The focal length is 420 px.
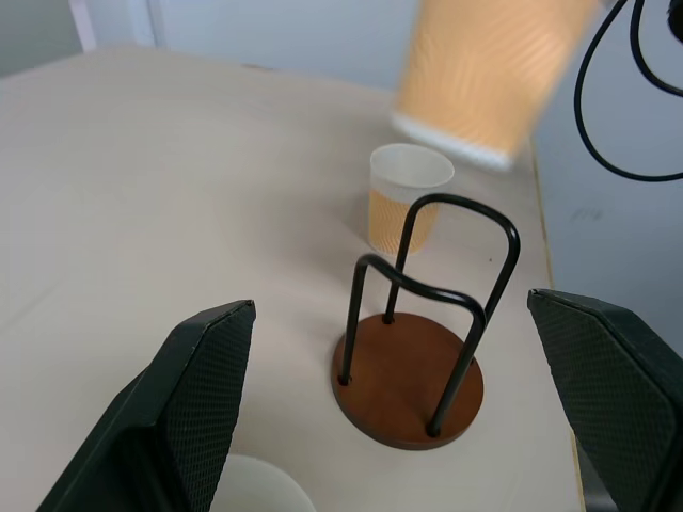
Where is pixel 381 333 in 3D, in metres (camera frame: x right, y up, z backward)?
(0.029, -0.055, -0.305)

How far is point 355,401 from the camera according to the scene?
0.266 meters

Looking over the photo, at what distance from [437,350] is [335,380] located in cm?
7.6

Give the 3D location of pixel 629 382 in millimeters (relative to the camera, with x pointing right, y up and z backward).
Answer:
(46, -20, -67)

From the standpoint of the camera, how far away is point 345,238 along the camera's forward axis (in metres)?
0.389

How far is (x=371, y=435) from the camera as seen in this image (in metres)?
0.257

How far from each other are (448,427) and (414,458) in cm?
2.8

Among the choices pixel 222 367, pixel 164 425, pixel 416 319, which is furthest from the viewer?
pixel 416 319

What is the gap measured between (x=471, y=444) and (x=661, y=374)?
0.740ft

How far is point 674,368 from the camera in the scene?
6.4cm

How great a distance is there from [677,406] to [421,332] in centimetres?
25.1

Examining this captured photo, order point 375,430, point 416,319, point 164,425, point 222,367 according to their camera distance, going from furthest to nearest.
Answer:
point 416,319 > point 375,430 > point 222,367 > point 164,425

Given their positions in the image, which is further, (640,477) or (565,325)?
(565,325)

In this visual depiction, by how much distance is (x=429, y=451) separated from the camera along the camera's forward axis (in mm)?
257

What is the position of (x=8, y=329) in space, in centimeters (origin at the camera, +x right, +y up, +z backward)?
(-23.2, -5.0, -28.9)

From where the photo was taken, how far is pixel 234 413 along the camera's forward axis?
87 millimetres

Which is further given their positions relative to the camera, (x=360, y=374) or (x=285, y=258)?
(x=285, y=258)

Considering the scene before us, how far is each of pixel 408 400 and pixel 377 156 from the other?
0.669ft

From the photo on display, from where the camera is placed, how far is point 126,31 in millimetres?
832

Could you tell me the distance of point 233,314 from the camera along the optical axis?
91mm

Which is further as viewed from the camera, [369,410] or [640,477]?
[369,410]

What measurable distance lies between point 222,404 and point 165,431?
21 millimetres

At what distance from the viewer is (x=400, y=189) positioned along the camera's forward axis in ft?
1.089
